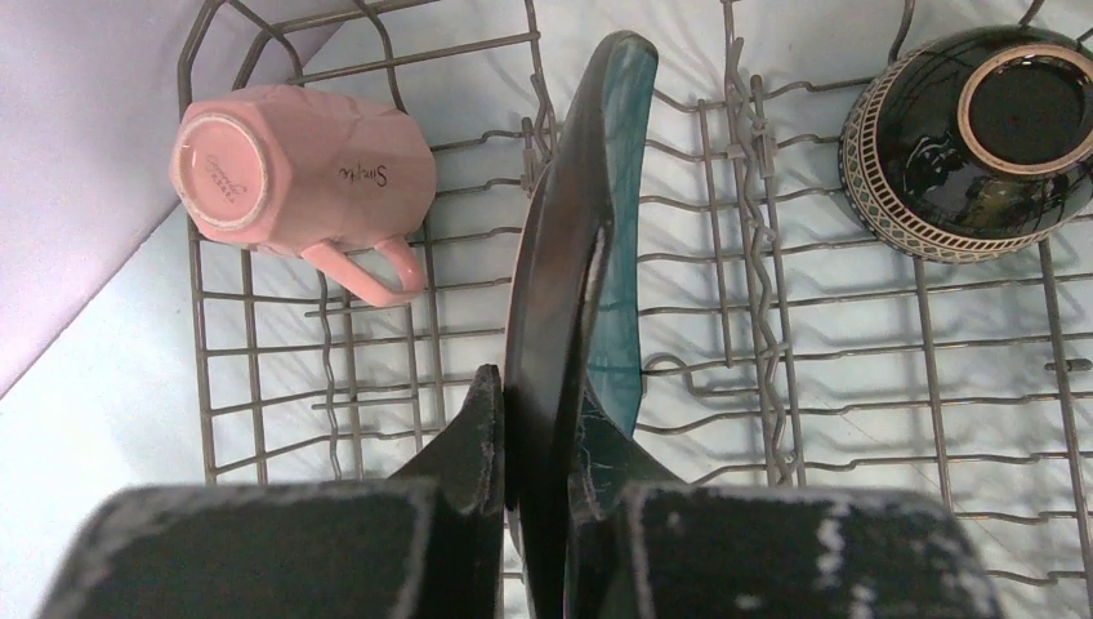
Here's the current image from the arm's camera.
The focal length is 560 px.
(1) I'd like to know the width of the pink mug. Give it in cm. Number only.
Solution: 8.1
(2) How much does the pink mug measure along its longest side? Give it in cm. Number only.
Solution: 12.1
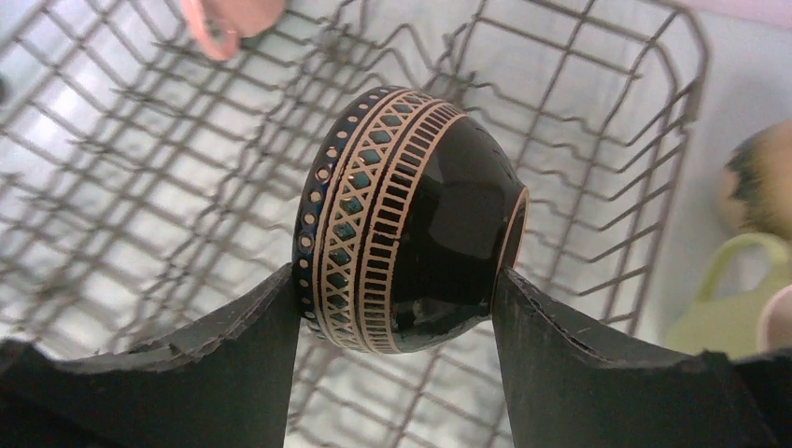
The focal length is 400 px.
(3) I'd like to know the width of the dark brown bowl. Give it in cm. Number only.
Solution: 6.8
